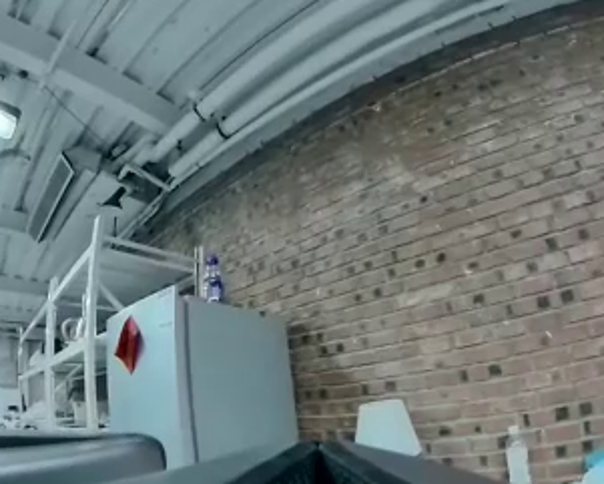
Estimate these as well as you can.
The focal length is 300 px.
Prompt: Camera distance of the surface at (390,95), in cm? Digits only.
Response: 135.5

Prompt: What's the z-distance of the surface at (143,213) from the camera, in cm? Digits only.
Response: 219.1

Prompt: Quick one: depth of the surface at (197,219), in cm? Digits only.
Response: 198.8

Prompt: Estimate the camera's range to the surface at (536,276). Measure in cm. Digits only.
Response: 80.1

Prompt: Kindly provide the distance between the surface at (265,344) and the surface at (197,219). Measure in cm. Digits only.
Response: 117.5

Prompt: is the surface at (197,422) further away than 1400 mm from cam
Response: No

